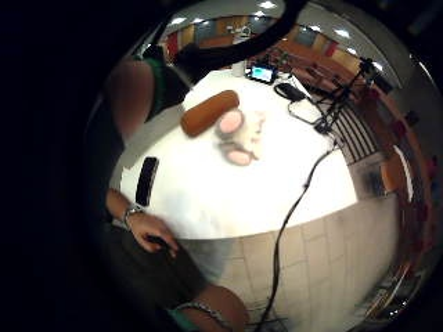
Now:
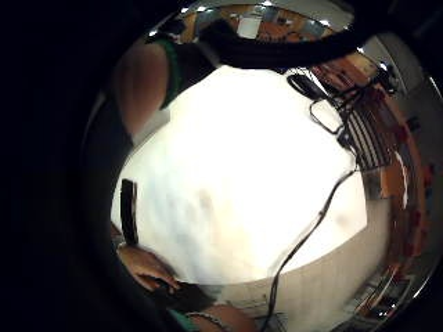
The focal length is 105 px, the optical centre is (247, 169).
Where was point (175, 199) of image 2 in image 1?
[191, 164]
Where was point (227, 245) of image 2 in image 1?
[224, 194]
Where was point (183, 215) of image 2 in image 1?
[195, 174]
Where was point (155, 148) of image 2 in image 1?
[179, 136]
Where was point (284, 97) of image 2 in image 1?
[269, 102]
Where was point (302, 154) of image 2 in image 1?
[280, 136]
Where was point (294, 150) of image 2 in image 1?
[273, 134]
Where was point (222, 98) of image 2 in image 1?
hidden
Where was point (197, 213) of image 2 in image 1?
[205, 172]
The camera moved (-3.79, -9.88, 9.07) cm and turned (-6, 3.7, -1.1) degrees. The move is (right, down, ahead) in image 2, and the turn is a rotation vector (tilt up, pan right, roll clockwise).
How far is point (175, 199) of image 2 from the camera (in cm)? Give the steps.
In image 1: (191, 164)
Lens distortion: too large to triangulate
Depth ≈ 16.3 cm
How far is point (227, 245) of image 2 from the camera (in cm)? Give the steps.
In image 1: (224, 194)
Lens distortion: too large to triangulate
Depth ≈ 15.3 cm
